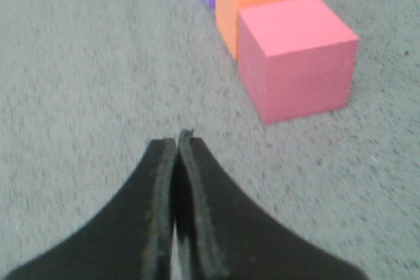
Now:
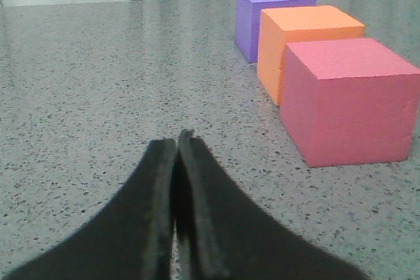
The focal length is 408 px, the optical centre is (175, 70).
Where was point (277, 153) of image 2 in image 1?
[237, 113]
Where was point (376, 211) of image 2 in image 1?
[320, 162]
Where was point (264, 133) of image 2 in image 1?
[225, 93]
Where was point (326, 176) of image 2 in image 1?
[279, 132]
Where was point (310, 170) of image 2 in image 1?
[265, 128]
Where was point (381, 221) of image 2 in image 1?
[323, 172]
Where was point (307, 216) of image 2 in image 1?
[264, 174]
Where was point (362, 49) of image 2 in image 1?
[308, 12]
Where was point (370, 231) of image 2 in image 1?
[313, 182]
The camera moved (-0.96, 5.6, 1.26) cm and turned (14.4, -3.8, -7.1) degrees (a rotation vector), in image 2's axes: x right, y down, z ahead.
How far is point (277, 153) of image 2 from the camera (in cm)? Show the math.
In image 1: (237, 113)
Lens distortion: small
Without the rotation = (237, 113) rotated by (-14.4, 3.8, 7.1) degrees = (257, 233)
Parallax in y = 233 - 153 = 80 px
Pixels from centre = 233 - 70 = 163 px
Depth = (focal length * move down - pixels from centre * move ahead) / parallax = (408 * 5.6 - 163 * 1.26) / 80 = (2284.8 - 205.38) / 80 = 2079.42 / 80 = 26.0 cm
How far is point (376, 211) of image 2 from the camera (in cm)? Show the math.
In image 1: (320, 162)
Lens distortion: small
Without the rotation = (320, 162) rotated by (-14.4, 3.8, 7.1) degrees = (347, 305)
Parallax in y = 305 - 211 = 94 px
Pixels from centre = 305 - 70 = 235 px
Depth = (focal length * move down - pixels from centre * move ahead) / parallax = (408 * 5.6 - 235 * 1.26) / 94 = (2284.8 - 296.1) / 94 = 1988.7 / 94 = 21.2 cm
